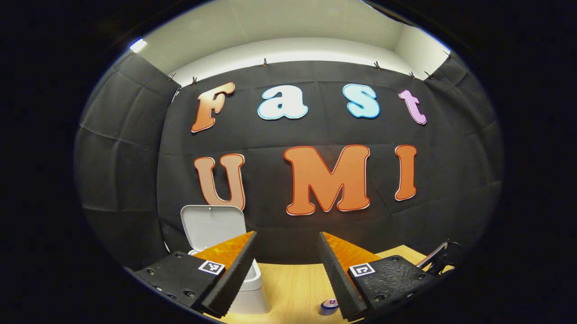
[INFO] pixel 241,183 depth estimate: 65 centimeters
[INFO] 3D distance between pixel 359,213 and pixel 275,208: 40 centimeters
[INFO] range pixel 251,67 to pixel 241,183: 89 centimeters
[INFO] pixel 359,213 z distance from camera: 58 centimeters
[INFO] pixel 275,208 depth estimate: 63 centimeters
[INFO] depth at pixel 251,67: 78 centimeters
